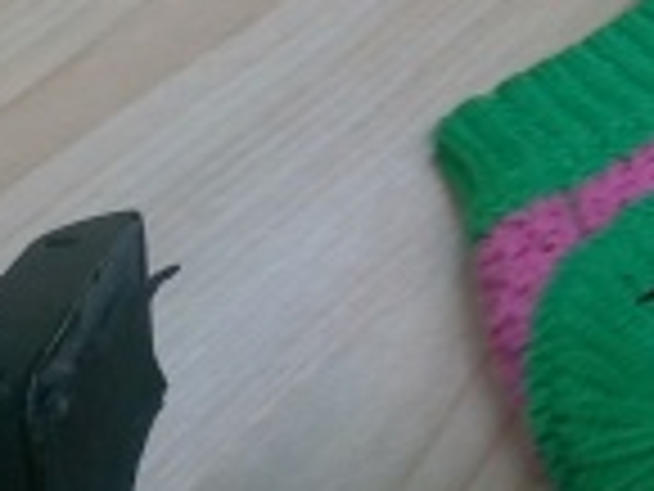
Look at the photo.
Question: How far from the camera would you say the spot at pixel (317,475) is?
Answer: 12.5 centimeters from the camera.

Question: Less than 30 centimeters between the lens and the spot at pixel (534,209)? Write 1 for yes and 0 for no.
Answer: 1

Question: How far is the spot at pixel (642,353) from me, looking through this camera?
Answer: It's about 12.6 centimeters away.

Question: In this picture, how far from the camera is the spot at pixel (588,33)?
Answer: Estimated at 16.3 centimeters.

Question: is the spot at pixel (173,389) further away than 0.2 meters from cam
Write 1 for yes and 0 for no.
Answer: 0

